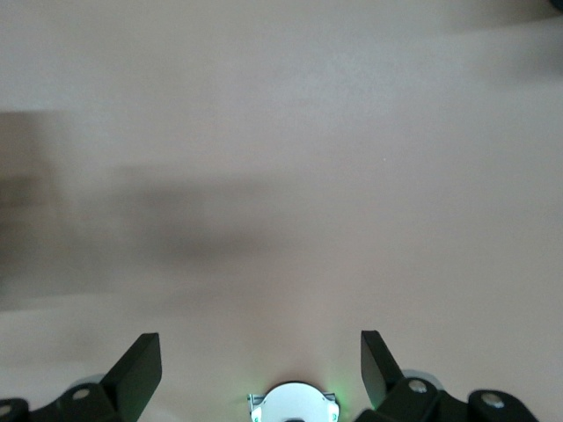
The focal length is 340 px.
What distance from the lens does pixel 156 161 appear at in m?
0.61

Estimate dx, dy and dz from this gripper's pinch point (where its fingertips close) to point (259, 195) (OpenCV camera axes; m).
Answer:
(-0.032, -0.090, 0.457)

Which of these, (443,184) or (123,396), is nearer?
(123,396)

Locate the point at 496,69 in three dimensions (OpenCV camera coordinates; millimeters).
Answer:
(355, -240, 563)

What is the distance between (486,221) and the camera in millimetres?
627

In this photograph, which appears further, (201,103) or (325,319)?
(325,319)

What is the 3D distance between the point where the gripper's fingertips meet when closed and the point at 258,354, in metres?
0.59

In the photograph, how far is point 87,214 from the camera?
633mm

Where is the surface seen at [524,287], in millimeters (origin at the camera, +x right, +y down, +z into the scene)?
(470, 146, 657)

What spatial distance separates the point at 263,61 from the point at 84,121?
0.33 metres

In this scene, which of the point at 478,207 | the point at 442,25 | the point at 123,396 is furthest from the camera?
the point at 478,207

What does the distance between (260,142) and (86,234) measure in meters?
0.38

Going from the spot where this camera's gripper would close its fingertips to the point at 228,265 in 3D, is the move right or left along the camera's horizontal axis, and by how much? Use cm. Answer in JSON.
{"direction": "left", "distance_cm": 9.6}

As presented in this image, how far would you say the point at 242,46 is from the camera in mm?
560

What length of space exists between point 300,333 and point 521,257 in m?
0.45

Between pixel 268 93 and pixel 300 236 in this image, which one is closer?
pixel 268 93

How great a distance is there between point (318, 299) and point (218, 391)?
0.997 feet

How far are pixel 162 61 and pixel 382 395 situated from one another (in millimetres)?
598

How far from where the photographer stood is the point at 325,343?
2.274ft

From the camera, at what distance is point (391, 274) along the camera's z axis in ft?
2.15

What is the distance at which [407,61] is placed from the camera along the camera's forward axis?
562 mm

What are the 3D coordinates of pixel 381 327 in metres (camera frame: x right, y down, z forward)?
(0.196, 0.232, 0.683)

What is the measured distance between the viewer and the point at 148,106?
0.58 meters

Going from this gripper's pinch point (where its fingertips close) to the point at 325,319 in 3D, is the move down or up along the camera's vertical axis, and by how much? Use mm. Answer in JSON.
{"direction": "down", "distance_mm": 155}

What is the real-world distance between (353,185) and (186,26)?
15.24 inches

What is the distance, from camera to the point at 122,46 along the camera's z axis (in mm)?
561

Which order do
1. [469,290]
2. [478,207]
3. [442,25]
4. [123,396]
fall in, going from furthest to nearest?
[469,290]
[478,207]
[442,25]
[123,396]
